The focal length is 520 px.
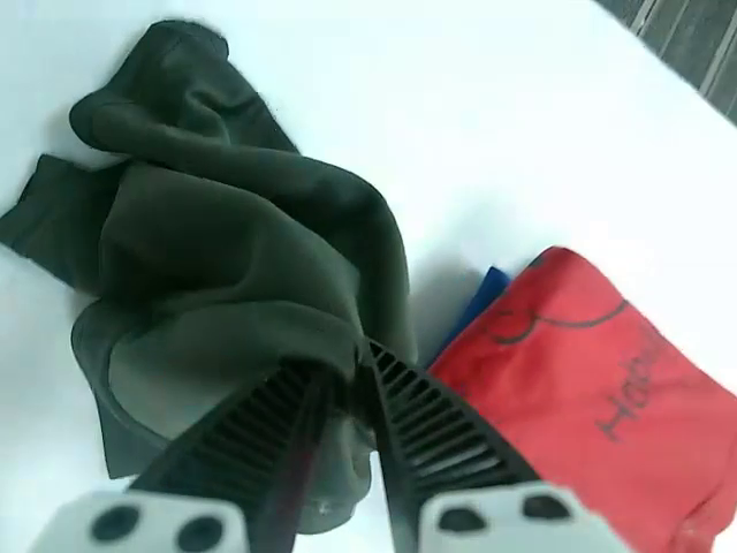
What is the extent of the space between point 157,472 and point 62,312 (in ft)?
0.654

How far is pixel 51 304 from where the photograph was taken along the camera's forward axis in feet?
0.809

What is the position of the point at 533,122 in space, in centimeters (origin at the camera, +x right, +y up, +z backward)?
(9.4, 9.5, -31.9)

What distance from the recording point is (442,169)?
30.2 cm

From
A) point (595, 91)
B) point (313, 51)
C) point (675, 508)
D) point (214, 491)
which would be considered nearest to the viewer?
point (214, 491)

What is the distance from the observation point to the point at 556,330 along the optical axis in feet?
0.766

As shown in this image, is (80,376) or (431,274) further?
(431,274)

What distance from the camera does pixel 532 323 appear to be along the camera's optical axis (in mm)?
235

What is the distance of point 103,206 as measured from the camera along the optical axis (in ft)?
0.791

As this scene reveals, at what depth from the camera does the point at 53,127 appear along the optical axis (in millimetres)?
251

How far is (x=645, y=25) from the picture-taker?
1.265 meters

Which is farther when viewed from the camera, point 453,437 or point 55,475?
point 55,475

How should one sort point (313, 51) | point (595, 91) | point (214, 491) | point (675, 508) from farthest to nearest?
point (595, 91), point (313, 51), point (675, 508), point (214, 491)

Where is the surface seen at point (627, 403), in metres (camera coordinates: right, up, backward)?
(0.111, -0.057, -0.235)

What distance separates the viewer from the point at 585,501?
0.739ft

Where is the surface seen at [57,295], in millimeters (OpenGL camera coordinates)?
(-153, -9, -248)

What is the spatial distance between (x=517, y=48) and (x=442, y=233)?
0.412 feet

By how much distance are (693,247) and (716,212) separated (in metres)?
0.032

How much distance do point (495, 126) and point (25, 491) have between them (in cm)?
30.9

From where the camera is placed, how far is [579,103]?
0.329m

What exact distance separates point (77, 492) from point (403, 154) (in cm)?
23.7

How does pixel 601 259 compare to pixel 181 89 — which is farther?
pixel 601 259

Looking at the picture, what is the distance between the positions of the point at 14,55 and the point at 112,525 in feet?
0.869
